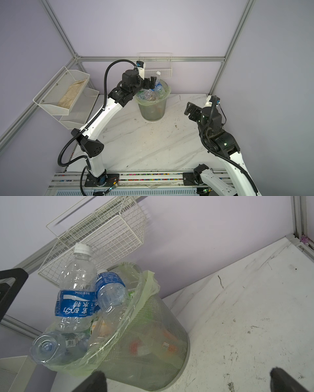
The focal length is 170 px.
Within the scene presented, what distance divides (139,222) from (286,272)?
1.582 ft

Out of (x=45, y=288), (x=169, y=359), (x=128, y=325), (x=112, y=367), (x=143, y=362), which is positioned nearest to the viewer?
(x=128, y=325)

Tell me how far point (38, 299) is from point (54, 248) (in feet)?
0.942

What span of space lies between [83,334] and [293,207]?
27.62 inches

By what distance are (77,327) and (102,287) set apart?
88 millimetres

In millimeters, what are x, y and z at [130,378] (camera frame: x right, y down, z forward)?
(-58, 184, 440)

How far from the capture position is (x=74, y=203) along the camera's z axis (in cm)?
51.9

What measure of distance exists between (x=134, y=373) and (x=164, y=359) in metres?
0.076

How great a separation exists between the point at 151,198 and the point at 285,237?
0.502 metres

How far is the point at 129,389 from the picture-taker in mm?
604

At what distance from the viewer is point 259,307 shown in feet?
1.558

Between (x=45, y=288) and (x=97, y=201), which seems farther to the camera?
(x=45, y=288)

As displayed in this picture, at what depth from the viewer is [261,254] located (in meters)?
0.569

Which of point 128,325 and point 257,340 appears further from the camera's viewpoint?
point 257,340

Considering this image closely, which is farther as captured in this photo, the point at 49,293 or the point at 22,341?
the point at 22,341

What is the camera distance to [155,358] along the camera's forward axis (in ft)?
1.412

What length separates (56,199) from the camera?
51.2cm

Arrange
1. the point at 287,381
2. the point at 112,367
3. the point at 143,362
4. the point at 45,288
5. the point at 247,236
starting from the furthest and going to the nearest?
the point at 45,288 > the point at 247,236 > the point at 143,362 > the point at 112,367 > the point at 287,381

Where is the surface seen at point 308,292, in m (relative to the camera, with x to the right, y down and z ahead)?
(0.416, -0.003, 0.410)

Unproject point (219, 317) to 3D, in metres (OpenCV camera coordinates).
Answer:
(0.206, 0.070, 0.539)

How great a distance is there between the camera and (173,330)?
480 millimetres

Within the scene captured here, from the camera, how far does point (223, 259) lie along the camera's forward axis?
64.4 cm

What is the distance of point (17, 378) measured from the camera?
677 millimetres
